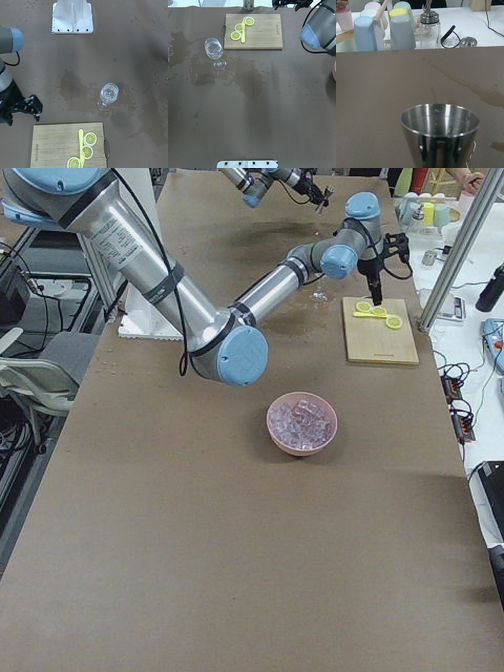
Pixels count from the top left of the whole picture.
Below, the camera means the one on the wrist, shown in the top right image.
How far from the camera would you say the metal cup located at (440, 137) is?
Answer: 16.3 cm from the camera.
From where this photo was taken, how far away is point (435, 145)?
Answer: 16.8 cm from the camera.
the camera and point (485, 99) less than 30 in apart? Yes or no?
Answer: Yes.
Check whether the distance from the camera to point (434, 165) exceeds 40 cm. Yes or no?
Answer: No.
